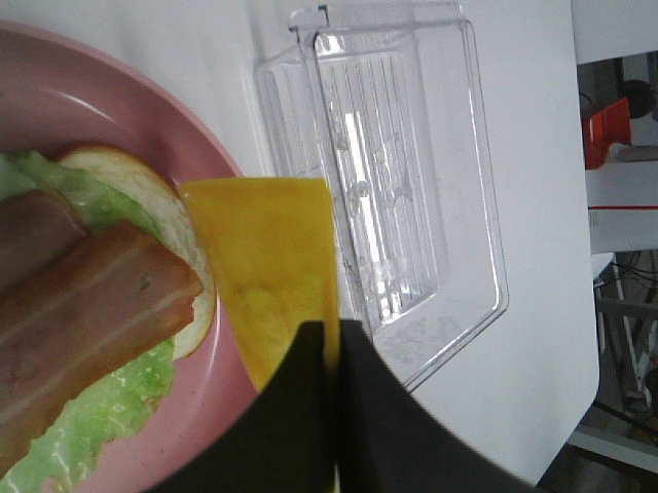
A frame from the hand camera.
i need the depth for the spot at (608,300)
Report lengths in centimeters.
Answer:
Around 260.1 cm.
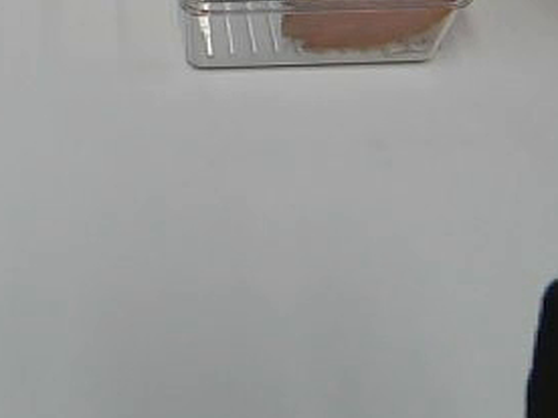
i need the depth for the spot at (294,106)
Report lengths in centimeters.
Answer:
Around 47.3 cm.
